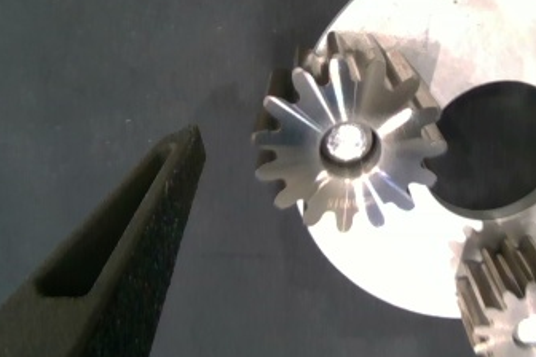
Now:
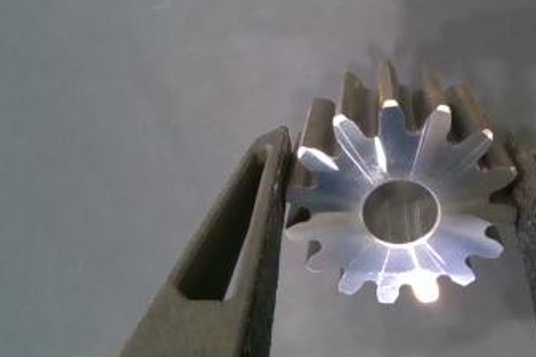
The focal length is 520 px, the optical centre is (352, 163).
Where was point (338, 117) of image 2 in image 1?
moved
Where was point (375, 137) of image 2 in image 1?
moved
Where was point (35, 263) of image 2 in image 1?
out of view
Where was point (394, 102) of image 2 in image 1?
moved
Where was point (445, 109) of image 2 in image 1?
moved
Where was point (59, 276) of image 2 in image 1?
out of view
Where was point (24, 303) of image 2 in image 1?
out of view
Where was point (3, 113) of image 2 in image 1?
out of view
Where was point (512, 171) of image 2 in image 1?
on the gripper
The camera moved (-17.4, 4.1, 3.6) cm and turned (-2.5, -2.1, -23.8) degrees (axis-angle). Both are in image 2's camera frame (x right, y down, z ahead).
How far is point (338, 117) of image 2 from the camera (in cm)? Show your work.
Match in image 1: it moved, so can't triangulate
Estimated depth ≈ 10.3 cm
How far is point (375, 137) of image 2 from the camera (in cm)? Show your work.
Match in image 1: it moved, so can't triangulate
Estimated depth ≈ 10.4 cm
